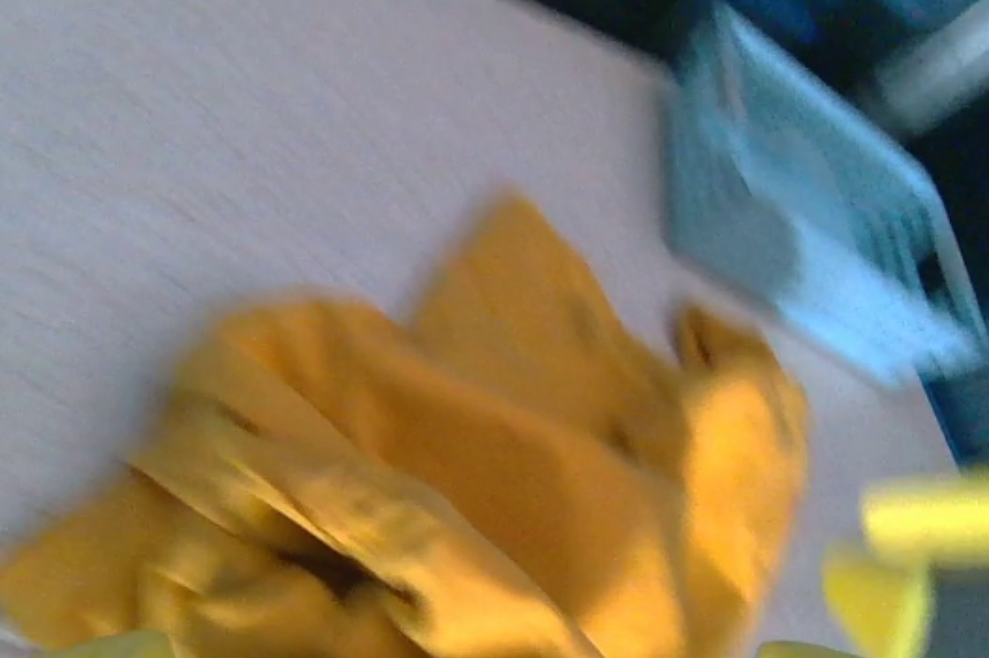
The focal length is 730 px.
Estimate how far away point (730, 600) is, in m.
0.37
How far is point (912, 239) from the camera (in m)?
0.69
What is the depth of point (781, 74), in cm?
61.8
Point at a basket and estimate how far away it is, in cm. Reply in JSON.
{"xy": [862, 232], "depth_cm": 73.4}
